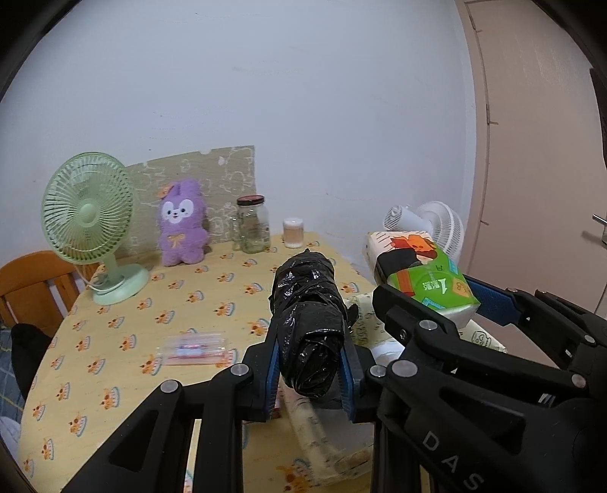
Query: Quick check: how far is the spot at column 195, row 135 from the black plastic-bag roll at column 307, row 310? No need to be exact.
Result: roughly 643 mm
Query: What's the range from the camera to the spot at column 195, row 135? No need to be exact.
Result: roughly 522 mm
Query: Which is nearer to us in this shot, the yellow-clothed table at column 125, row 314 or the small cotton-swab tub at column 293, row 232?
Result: the yellow-clothed table
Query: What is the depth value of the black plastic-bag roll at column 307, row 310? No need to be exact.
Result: roughly 104 mm
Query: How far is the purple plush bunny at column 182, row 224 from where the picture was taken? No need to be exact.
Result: roughly 520 mm
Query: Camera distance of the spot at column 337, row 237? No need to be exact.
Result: roughly 824 mm
